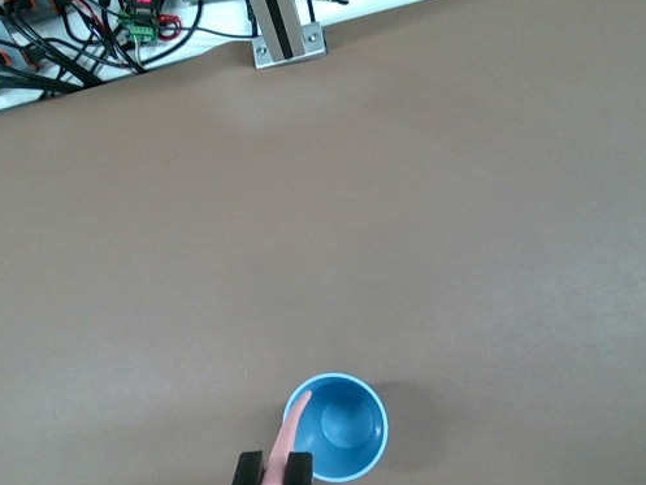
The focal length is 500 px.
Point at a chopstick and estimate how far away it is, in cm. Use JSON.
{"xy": [284, 455], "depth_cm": 16.3}
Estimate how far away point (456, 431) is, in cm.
45.7
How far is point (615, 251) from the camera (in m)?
0.465
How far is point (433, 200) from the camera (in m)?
0.503
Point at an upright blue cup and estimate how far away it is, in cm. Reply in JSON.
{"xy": [338, 428], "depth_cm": 44.6}
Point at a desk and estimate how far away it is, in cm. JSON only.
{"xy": [475, 217], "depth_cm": 49.3}
